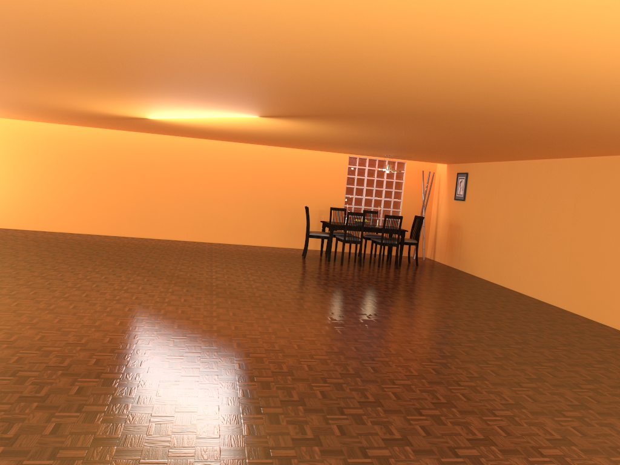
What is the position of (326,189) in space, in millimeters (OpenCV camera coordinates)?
(284, -754, 9489)

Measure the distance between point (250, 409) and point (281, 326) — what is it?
1.60m

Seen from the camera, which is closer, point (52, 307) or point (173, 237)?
point (52, 307)

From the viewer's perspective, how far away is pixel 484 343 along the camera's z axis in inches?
169

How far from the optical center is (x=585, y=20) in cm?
167

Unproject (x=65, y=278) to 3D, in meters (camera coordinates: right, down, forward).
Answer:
(-2.41, 0.46, 5.28)

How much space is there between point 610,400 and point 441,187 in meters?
6.60

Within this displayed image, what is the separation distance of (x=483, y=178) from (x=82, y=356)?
6.51 metres

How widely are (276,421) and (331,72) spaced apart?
1.75 m

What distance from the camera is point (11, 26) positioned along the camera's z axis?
7.90 feet

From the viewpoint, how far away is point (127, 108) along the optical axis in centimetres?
526

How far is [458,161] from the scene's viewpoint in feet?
27.9

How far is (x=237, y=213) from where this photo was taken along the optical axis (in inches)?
364

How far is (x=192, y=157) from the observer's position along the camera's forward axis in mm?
9028

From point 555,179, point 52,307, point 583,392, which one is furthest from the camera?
point 555,179

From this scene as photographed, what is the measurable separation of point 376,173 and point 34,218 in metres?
5.78

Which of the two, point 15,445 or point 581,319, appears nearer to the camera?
point 15,445

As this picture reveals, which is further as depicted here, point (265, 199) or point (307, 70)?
point (265, 199)

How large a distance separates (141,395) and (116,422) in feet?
1.06

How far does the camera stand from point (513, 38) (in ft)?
6.26

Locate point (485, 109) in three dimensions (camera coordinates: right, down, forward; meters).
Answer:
(1.13, -0.79, 3.45)

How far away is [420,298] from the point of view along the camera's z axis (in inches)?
233

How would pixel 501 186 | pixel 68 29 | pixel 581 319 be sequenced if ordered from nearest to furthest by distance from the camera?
pixel 68 29
pixel 581 319
pixel 501 186
